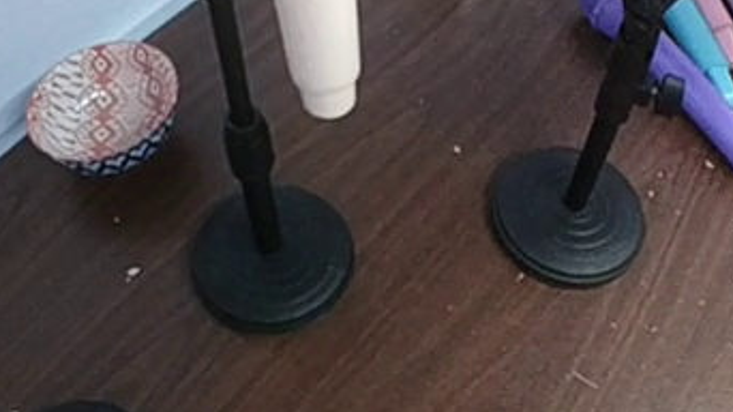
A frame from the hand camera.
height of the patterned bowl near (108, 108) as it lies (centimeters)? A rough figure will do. 5
